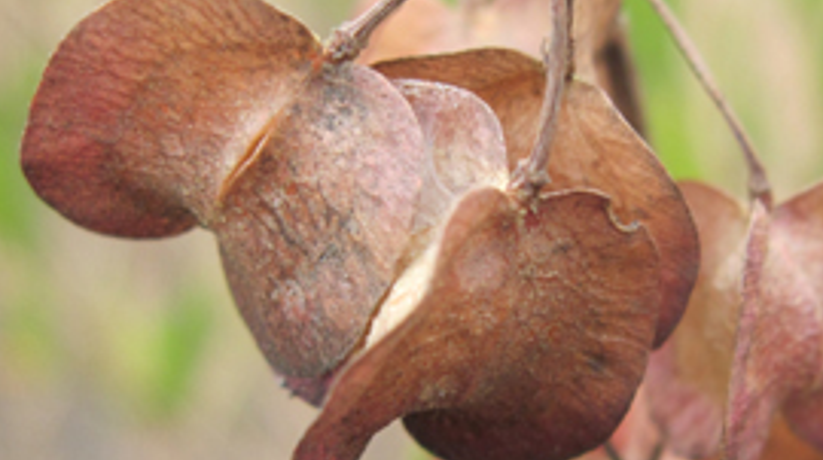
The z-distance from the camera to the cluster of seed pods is 2.8 inches.
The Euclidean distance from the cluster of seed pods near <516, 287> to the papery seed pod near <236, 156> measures 0.6 inches.
